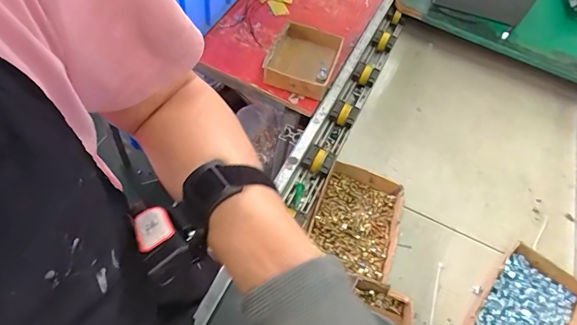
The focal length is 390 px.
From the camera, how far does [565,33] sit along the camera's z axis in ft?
3.555

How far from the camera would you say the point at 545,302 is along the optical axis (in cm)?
69.0

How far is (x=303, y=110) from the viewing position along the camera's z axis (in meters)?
0.824

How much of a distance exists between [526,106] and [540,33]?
0.774 ft

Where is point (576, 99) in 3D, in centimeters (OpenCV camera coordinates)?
(74.4, -16.3, 100.9)

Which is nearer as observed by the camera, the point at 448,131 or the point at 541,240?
the point at 541,240

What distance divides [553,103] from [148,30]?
1.109m

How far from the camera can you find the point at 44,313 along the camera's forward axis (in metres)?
0.159

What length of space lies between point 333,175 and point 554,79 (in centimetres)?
69.1

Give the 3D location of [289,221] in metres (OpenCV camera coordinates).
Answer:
(0.001, 0.041, 0.271)

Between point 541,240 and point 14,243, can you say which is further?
point 541,240

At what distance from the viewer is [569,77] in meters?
1.002

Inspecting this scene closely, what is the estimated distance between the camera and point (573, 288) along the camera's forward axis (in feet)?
2.293

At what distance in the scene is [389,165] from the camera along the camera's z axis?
864mm

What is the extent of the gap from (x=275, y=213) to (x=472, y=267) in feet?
1.995

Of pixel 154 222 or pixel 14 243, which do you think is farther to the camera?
pixel 154 222

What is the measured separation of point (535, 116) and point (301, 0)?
675 mm

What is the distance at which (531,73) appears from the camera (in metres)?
1.041

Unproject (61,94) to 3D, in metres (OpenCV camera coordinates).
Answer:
(-0.115, -0.034, 0.197)

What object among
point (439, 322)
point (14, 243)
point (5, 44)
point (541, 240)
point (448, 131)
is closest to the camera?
point (14, 243)

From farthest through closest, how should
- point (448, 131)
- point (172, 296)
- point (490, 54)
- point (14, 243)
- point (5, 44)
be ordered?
1. point (490, 54)
2. point (448, 131)
3. point (172, 296)
4. point (5, 44)
5. point (14, 243)

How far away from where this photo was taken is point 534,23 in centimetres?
109.7

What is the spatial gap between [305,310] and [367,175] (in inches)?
23.09
